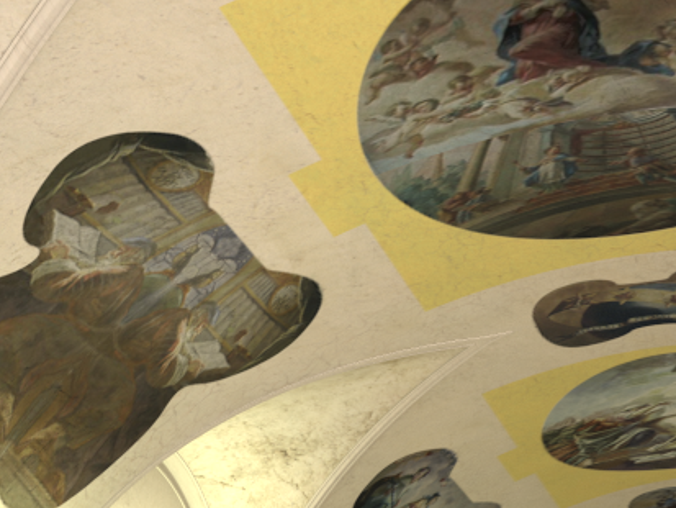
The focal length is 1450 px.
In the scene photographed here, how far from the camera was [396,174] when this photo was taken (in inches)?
472

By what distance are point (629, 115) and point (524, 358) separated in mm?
4921

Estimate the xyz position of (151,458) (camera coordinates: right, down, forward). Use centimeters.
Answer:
(-173, 190, 1367)

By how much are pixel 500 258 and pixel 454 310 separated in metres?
1.01

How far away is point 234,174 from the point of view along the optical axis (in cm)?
1132

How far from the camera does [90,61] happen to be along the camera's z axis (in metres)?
9.73

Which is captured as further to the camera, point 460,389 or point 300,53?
point 460,389

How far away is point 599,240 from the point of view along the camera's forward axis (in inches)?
533

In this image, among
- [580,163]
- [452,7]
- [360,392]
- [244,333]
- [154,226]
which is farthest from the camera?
[360,392]

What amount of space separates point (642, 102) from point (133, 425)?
5.33 meters

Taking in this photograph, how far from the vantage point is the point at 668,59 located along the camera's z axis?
10.7m

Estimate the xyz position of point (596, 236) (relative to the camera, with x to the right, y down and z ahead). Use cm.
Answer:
(242, -17, 1347)

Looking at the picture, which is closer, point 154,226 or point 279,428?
point 154,226

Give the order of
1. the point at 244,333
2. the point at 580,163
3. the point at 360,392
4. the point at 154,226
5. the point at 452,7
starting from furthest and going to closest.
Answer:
1. the point at 360,392
2. the point at 244,333
3. the point at 580,163
4. the point at 154,226
5. the point at 452,7

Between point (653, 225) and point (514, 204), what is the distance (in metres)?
1.46

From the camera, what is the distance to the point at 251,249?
1225 cm

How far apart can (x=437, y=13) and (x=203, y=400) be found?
4998mm

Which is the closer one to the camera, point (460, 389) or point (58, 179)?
point (58, 179)

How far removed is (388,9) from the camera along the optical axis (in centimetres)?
1009

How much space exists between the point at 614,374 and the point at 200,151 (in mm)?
7487

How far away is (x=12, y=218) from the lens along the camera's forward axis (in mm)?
10490

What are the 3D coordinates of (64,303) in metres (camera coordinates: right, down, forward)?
(-2.10, 0.39, 11.48)

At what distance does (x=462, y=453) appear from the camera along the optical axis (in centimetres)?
1780
